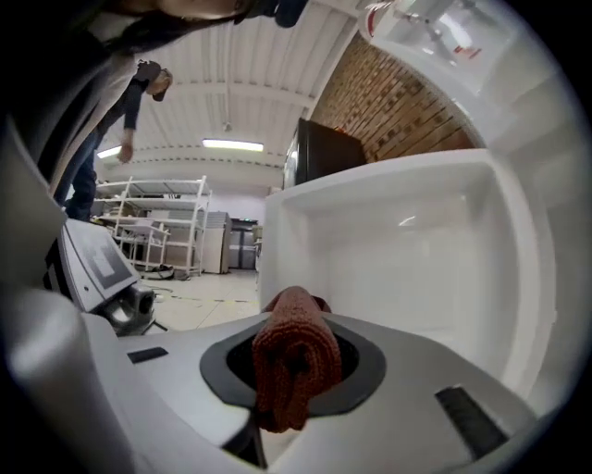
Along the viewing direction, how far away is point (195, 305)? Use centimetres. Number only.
83.4
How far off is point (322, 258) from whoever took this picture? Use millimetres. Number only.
172
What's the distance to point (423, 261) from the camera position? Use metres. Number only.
0.112
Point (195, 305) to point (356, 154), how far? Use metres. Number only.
1.458
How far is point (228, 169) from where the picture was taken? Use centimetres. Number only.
371.1
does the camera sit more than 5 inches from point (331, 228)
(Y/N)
Y.
